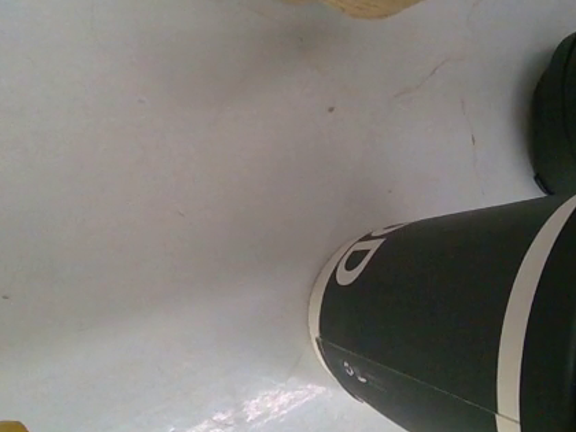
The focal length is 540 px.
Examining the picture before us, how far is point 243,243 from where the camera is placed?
0.179 m

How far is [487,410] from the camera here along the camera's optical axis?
3.98 inches

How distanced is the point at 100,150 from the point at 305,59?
0.079 metres

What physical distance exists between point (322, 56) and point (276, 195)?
2.14 inches

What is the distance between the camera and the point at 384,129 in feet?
0.688

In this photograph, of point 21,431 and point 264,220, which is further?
point 264,220

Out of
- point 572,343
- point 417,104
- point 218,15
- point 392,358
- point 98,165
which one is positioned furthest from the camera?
point 417,104

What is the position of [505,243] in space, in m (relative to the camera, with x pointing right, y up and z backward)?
(0.046, -0.006, -0.113)

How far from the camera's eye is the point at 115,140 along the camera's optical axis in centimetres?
16.2

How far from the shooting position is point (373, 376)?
144 mm

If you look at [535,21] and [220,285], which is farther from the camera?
[535,21]

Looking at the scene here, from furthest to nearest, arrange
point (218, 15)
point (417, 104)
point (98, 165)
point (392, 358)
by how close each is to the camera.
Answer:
point (417, 104) → point (218, 15) → point (98, 165) → point (392, 358)

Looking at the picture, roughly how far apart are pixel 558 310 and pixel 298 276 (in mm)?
106

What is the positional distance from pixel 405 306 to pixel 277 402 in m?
0.073

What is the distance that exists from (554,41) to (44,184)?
0.236m

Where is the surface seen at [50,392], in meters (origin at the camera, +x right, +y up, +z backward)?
(-0.067, -0.050, -0.149)

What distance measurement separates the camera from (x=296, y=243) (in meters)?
0.189

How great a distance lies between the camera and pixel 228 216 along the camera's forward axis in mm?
177

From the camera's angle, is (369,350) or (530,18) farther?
(530,18)

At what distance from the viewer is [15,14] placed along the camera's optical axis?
15.1 centimetres

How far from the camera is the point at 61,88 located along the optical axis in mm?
155

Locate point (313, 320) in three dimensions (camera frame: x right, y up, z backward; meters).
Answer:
(0.009, -0.036, -0.185)
